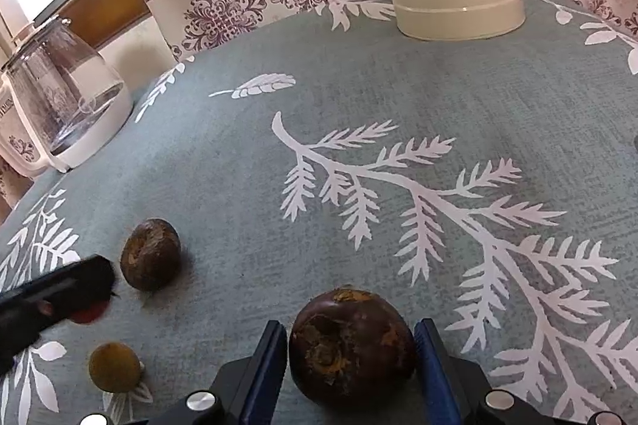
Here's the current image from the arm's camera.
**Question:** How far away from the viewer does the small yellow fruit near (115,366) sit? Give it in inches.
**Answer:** 5.6 inches, roughly.

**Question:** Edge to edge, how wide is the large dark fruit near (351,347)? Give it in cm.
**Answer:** Around 3.9 centimeters, I'd say.

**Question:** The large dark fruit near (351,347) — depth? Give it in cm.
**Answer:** The large dark fruit near (351,347) sits about 10.6 centimeters away.

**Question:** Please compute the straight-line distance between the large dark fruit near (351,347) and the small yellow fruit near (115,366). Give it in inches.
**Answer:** Just about 4.7 inches.

